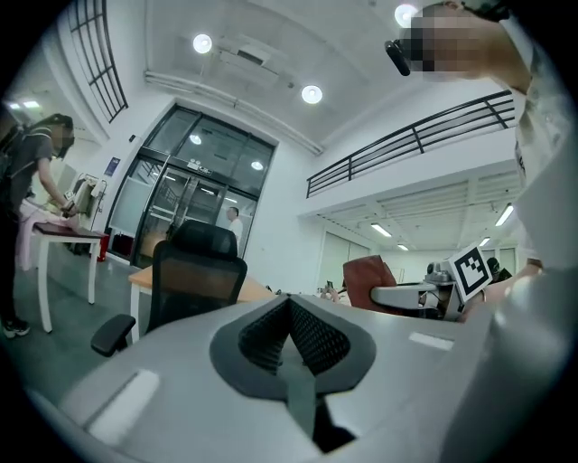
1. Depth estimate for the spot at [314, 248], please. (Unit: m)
4.000m
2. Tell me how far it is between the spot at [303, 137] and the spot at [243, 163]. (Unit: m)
1.978m
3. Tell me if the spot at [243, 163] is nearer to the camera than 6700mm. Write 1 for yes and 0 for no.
1
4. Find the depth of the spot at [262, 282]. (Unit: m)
3.103m
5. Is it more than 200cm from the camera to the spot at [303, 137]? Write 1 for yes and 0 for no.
1
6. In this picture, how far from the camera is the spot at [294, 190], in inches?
151.0in
